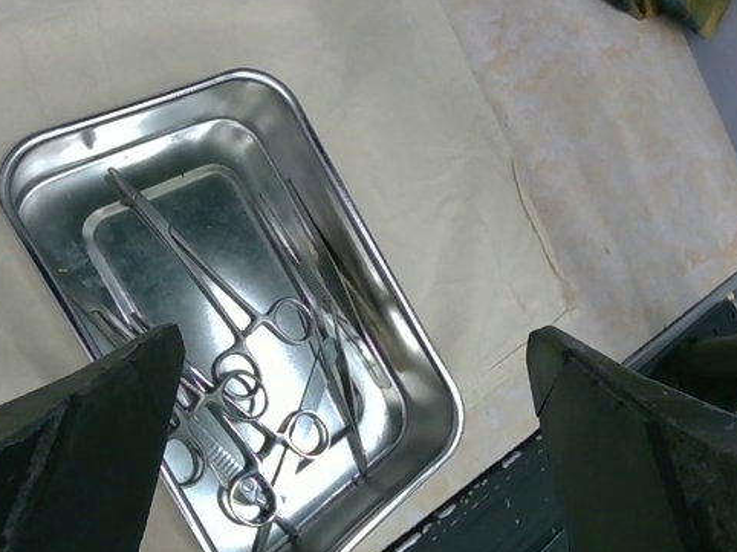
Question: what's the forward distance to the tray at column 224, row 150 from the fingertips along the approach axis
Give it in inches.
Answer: Approx. 7.7 inches

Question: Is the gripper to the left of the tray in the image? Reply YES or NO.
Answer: NO

